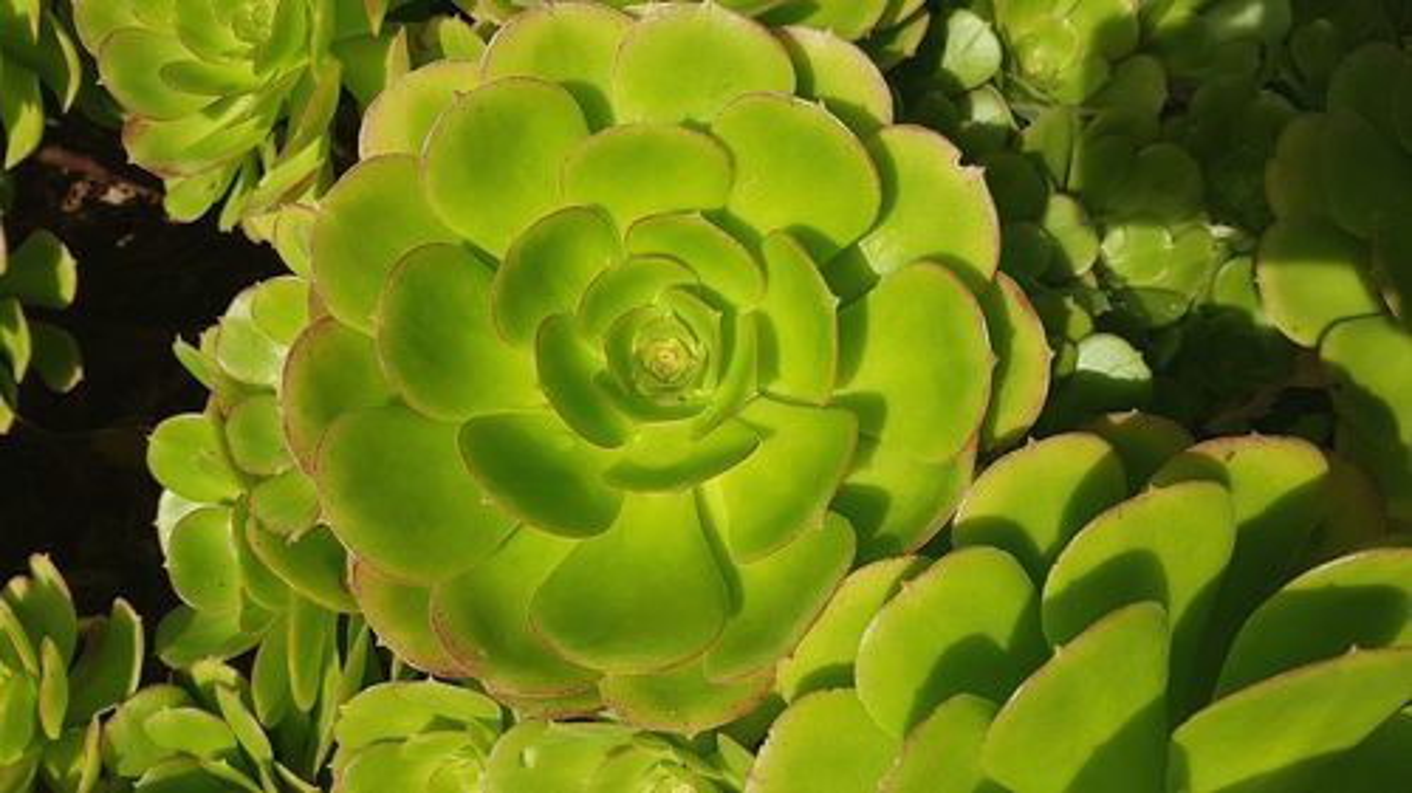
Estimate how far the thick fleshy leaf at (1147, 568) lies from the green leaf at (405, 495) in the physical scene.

About 17.2 cm.

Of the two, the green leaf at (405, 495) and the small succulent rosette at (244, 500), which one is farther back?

The small succulent rosette.

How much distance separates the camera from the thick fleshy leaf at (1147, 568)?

About 52.5 cm.

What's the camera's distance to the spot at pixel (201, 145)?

About 74.1 cm.

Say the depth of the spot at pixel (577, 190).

About 57.7 cm.

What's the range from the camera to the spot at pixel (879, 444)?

About 56.9 cm.

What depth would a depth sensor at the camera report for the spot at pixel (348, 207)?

About 57.0 cm.

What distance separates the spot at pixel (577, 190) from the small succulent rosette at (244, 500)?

About 15.3 cm.

